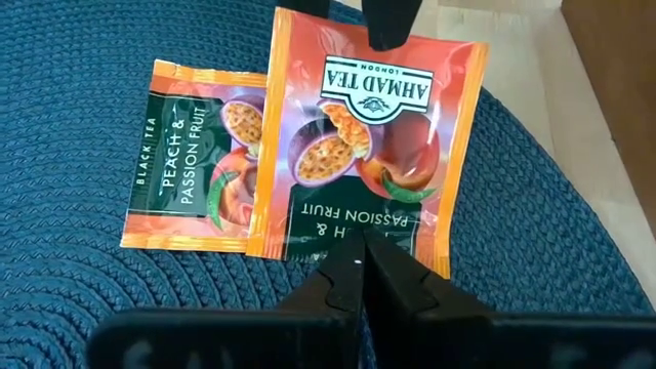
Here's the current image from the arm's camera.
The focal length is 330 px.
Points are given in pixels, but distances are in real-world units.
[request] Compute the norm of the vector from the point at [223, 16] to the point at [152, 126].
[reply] 6.0 cm
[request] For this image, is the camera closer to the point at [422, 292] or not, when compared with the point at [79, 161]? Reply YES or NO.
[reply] YES
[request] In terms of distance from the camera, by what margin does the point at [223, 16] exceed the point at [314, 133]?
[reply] 3.9 cm
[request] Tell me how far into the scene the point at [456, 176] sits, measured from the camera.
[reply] 10.3 cm
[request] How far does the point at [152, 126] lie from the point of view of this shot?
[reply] 11.7 cm
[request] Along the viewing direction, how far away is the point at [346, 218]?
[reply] 10.4 cm
